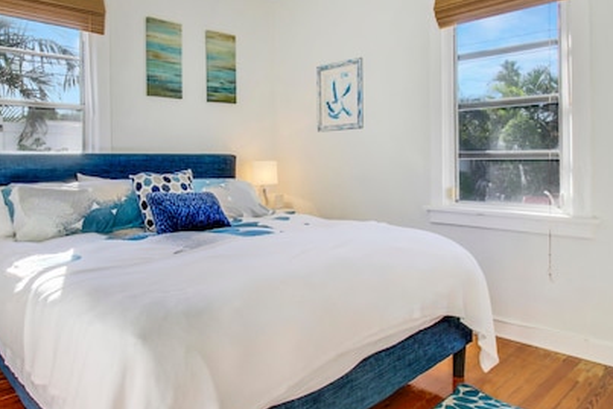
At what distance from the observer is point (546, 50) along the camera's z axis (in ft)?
10.4

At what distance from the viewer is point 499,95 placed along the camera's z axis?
3368 millimetres

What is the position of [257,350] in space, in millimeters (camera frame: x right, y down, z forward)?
(-154, 441, 1425)

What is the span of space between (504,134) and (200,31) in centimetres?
260

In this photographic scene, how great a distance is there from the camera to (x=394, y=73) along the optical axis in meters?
3.76

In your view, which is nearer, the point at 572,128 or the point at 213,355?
the point at 213,355

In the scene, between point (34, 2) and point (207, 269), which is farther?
point (34, 2)

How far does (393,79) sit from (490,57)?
0.71 metres

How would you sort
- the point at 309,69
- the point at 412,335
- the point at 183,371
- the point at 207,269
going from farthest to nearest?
1. the point at 309,69
2. the point at 412,335
3. the point at 207,269
4. the point at 183,371

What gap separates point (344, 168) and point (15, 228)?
103 inches

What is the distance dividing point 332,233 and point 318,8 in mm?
2597

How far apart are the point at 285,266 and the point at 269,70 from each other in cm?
327

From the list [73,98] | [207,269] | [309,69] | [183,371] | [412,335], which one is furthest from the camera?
[309,69]

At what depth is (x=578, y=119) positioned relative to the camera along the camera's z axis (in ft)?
9.79

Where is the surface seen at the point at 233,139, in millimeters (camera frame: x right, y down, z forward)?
(-706, -624, 4367)

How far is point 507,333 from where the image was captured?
11.0 ft

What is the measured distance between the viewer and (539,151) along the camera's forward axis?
3.22 m

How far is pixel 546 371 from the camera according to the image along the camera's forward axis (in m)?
2.85

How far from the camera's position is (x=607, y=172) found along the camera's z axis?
292 cm

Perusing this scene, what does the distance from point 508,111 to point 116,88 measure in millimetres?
2844

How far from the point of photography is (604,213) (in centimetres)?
295

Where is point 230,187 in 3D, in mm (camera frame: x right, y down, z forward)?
(-574, -127, 3418)

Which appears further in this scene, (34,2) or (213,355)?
(34,2)
